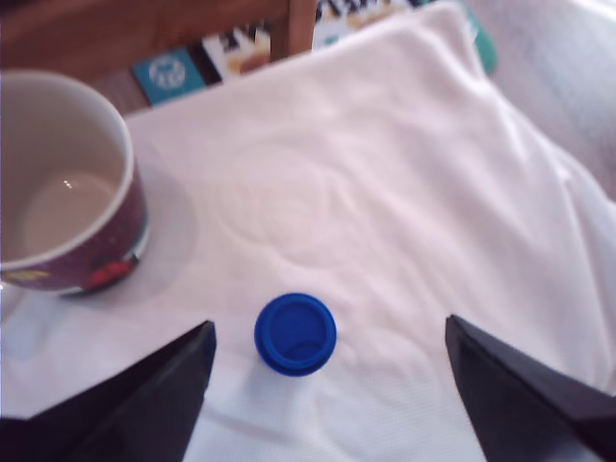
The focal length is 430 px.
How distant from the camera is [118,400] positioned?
86 millimetres

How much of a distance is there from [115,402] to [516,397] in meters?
0.081

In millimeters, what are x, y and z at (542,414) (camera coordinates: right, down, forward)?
(44, 35, 83)

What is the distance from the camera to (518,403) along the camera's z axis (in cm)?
9.1

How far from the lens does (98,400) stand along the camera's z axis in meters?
0.086

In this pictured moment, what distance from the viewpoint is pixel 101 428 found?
0.078m

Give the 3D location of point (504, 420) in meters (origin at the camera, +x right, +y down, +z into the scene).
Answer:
(0.043, 0.043, 0.097)

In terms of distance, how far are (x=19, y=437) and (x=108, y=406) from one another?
0.025 m

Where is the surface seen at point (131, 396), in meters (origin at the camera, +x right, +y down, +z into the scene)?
(-0.036, 0.034, 0.088)

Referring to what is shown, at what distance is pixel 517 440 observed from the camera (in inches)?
3.65

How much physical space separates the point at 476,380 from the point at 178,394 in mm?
74

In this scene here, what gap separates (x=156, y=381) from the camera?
0.314 feet

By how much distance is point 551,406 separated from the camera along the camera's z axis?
0.081m

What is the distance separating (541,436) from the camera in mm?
84

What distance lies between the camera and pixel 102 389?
0.091 meters
